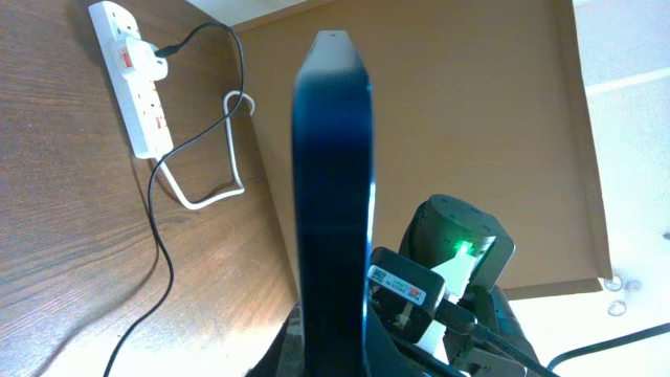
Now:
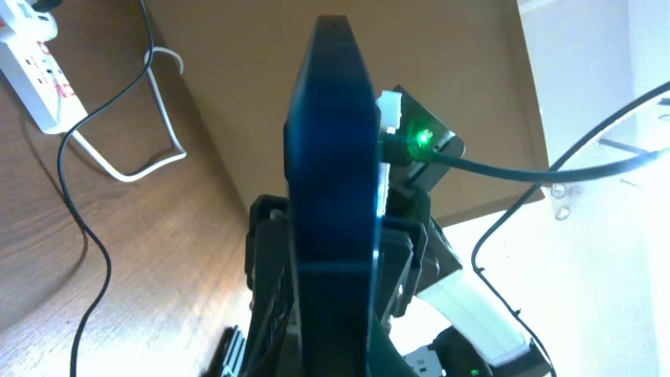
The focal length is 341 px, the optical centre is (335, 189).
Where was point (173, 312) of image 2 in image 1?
[206, 344]
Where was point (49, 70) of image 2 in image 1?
[152, 104]
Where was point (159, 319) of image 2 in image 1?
[193, 349]
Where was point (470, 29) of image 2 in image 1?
[532, 109]
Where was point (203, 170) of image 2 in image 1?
[255, 206]
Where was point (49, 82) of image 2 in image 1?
[150, 114]
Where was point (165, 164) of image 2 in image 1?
[225, 197]
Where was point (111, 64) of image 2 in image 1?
[197, 102]
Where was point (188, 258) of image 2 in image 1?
[229, 290]
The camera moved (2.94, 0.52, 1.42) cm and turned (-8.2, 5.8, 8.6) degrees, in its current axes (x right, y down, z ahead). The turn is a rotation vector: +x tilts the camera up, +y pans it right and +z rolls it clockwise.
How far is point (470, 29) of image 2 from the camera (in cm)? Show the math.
In image 1: (532, 109)
Lens distortion: small
Without the rotation = (532, 109) rotated by (8.2, -5.8, -8.6) degrees = (479, 34)
Shift in x = 479 − 470 = 9 px, too small to triangulate
Depth by eye ≈ 76.7 cm
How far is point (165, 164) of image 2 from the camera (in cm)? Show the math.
In image 1: (225, 197)
Lens distortion: small
Without the rotation = (225, 197) rotated by (8.2, -5.8, -8.6) degrees = (184, 167)
Shift in x = 184 − 165 = 19 px
Pixels from centre = 184 − 335 = -151 px
Depth = (focal length × move right − pixels from centre × move ahead) ÷ shift = (341 × 2.94 − (-151) × 1.42) ÷ 19 = (1002.54 − (-214.42)) ÷ 19 = 1216.96 ÷ 19 = 64.1 cm
